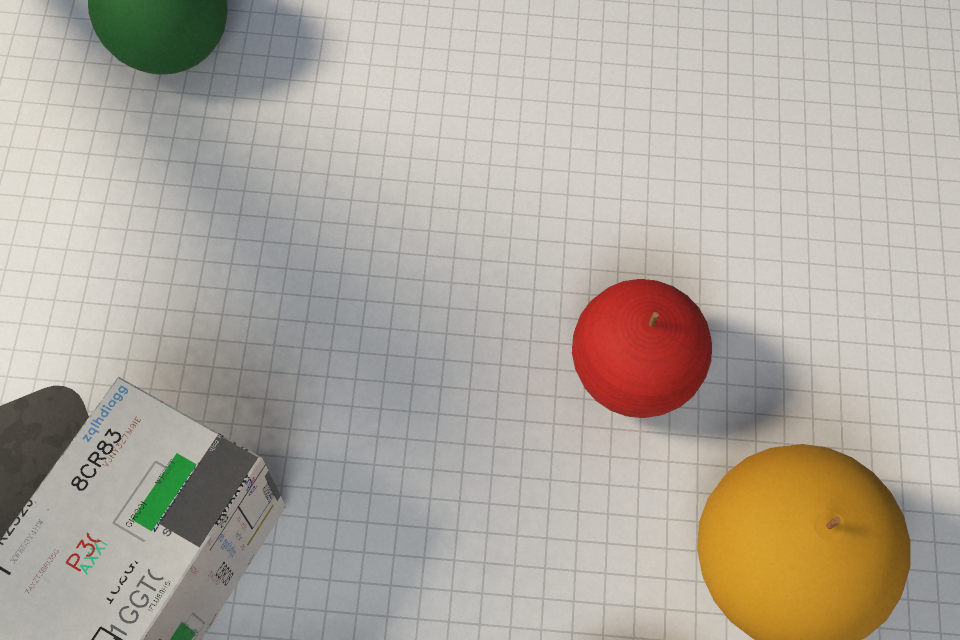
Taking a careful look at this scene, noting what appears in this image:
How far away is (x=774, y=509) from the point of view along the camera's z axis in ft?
1.539

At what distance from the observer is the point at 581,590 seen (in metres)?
0.528

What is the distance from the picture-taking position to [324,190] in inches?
23.63

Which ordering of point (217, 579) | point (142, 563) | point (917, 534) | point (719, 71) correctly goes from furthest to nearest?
1. point (719, 71)
2. point (917, 534)
3. point (217, 579)
4. point (142, 563)

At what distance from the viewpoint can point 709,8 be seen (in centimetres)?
64.9

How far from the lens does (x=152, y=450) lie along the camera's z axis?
18.31 inches

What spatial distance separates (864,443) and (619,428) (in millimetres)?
113

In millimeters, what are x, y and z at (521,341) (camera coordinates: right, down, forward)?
(20, 10, 572)

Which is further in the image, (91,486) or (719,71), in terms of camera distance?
(719,71)

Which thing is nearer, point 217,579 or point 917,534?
point 217,579

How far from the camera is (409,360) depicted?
567 millimetres

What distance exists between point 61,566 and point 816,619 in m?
0.283

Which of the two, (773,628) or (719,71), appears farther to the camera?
(719,71)

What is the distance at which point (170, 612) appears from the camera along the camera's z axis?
0.454 m

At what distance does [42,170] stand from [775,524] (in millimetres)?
387

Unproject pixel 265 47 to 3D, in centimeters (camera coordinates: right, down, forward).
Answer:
(-11.1, -14.2, 63.2)

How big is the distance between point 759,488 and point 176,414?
229 mm

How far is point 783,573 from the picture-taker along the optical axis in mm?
462

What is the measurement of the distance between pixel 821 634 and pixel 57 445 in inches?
13.27

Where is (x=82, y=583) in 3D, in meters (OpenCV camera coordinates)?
(-0.145, 0.096, 0.445)

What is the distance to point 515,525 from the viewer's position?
0.539 metres

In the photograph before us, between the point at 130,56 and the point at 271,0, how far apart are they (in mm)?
92

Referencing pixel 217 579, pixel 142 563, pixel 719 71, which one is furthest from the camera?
pixel 719 71
